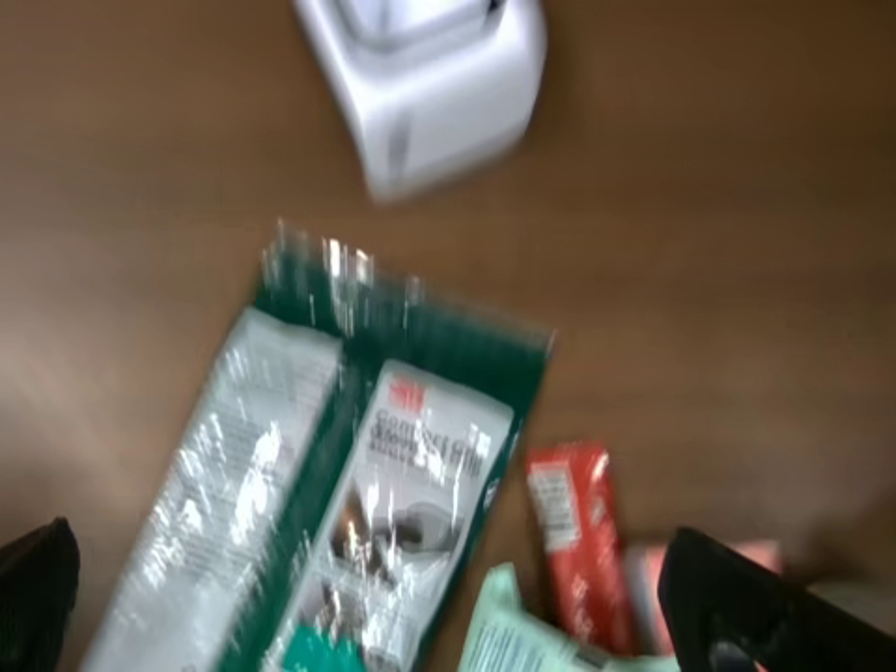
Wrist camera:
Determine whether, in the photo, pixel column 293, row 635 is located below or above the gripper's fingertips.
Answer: below
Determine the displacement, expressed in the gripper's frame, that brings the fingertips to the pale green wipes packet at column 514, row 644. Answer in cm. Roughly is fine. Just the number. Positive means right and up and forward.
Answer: 5, -12, 8
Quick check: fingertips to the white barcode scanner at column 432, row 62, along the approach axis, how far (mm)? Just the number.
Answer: 203
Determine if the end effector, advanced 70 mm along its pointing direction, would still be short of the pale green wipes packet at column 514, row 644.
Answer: yes
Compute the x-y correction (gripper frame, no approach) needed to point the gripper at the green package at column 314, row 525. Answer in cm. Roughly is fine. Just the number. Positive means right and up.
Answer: -2, -11
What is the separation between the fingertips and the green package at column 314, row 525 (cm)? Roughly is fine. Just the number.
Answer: 18
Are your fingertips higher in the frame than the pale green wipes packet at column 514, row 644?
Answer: yes
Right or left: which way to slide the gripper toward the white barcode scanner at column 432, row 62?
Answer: right
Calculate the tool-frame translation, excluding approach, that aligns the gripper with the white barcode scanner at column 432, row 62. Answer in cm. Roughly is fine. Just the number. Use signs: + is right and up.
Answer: 2, 7
